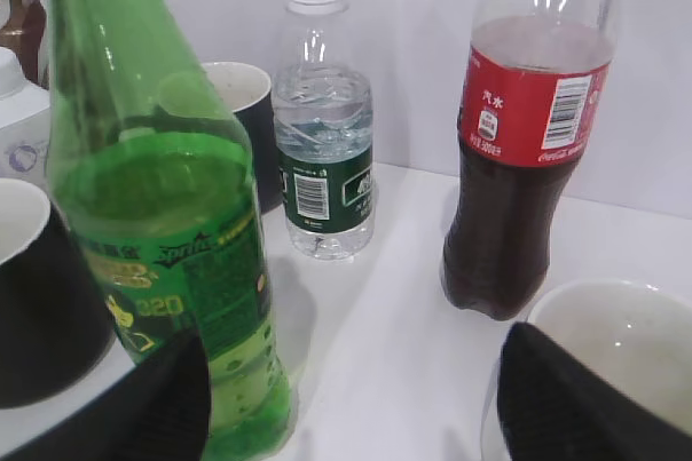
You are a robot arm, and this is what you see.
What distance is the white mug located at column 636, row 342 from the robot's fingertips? Approx. 16 cm
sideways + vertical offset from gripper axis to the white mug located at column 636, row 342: Right by 11 cm, then down by 6 cm
